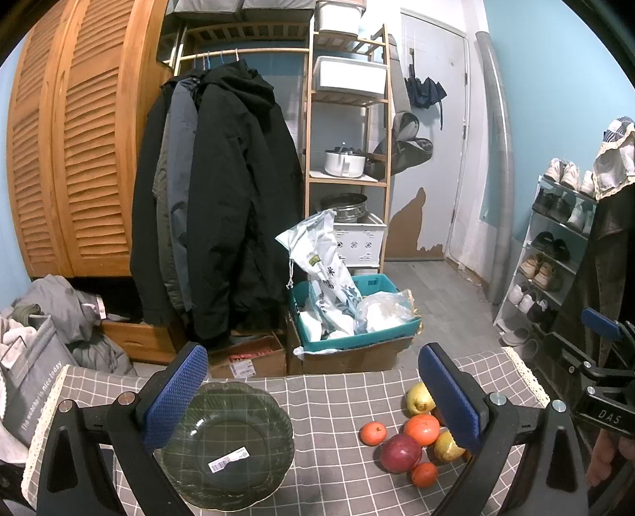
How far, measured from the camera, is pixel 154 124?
1.693 feet

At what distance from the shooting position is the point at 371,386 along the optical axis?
46.4 cm

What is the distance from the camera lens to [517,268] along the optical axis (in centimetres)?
104.3

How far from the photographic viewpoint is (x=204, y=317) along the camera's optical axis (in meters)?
0.614

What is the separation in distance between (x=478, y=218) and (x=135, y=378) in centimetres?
210.2

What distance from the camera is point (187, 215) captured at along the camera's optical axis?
55.0 cm

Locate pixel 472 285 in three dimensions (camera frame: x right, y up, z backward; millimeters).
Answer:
(1153, -191, -1636)

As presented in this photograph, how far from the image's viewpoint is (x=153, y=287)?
60.6 cm

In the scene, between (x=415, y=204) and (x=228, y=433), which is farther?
(x=415, y=204)

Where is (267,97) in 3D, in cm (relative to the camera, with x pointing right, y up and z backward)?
(-15.0, 49.7, -66.7)

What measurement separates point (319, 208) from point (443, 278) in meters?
1.199

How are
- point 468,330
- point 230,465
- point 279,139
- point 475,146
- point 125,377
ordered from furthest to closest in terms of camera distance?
point 475,146, point 468,330, point 279,139, point 125,377, point 230,465

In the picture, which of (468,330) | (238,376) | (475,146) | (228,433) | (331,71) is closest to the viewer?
(228,433)

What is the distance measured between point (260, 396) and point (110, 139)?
0.768 m

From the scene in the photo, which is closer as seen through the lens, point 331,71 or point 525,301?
point 331,71

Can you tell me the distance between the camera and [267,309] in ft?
2.490

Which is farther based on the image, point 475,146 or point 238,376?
point 475,146

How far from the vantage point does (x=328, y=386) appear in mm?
460

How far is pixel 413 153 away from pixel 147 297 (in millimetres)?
1015

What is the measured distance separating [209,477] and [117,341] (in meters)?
0.798

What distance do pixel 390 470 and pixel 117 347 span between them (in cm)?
102.2

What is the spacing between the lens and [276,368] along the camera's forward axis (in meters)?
0.811

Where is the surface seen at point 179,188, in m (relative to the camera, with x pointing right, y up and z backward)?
(-0.332, 0.171, -0.539)
